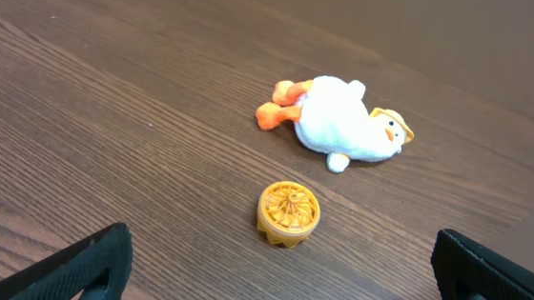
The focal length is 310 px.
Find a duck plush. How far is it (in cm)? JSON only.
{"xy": [347, 133], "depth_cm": 31.0}
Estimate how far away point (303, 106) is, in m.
0.316
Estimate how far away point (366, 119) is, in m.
0.323
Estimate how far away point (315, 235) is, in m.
0.267
